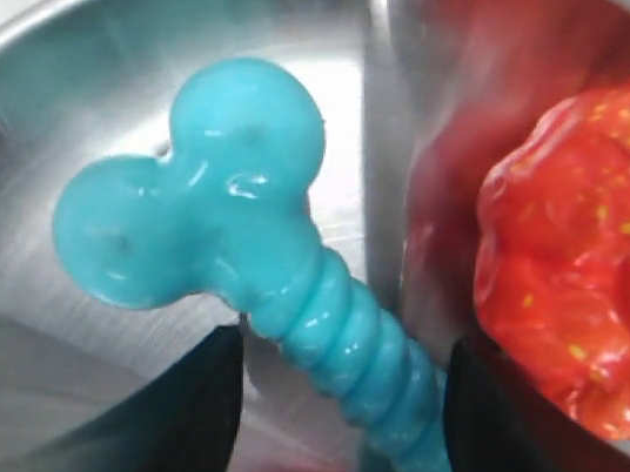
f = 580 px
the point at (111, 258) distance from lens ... 0.10 m
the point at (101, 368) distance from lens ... 0.13 m
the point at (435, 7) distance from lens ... 0.13 m
